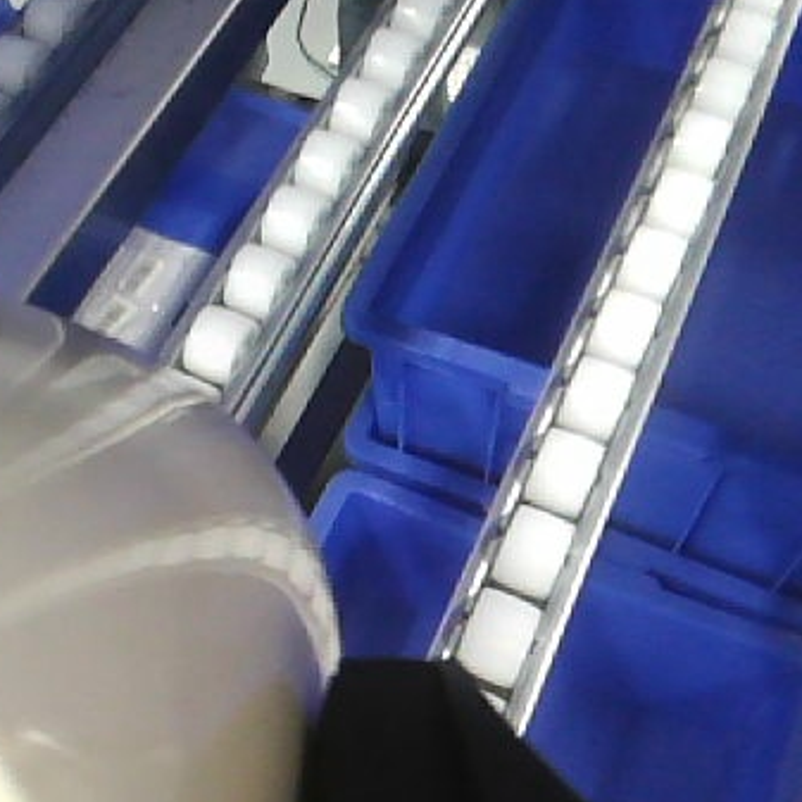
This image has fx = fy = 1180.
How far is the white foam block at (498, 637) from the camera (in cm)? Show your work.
Physical span: about 2.1 cm
Edge pixels: (467, 624), (526, 650)
Span in pixels = sqrt((526 - 467)^2 + (650 - 624)^2) = 64 px
Depth = focal length * physical span / span in pixels = 1180 * 2.1 / 64 = 38.7 cm
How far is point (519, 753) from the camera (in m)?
0.095
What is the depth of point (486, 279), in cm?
88.2
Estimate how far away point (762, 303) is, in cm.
91.1
